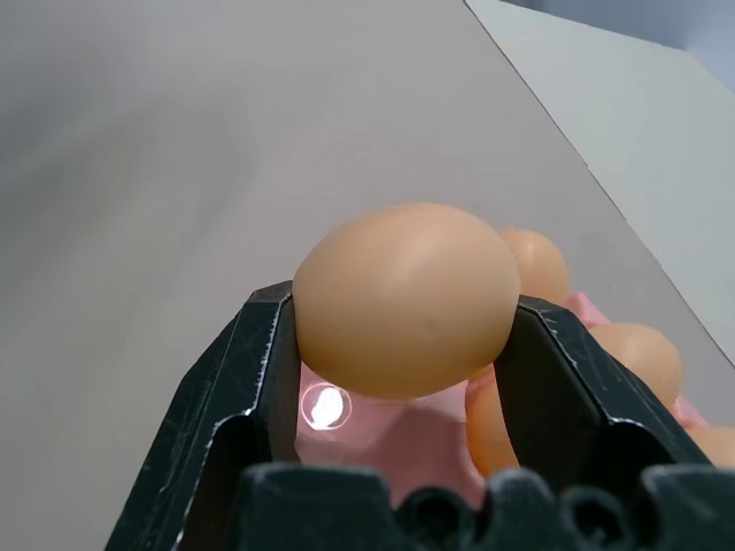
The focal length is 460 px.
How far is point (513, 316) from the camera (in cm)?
8.6
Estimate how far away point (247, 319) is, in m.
0.076
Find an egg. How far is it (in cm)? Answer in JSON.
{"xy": [407, 292], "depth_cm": 7.9}
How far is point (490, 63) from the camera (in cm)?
39.0
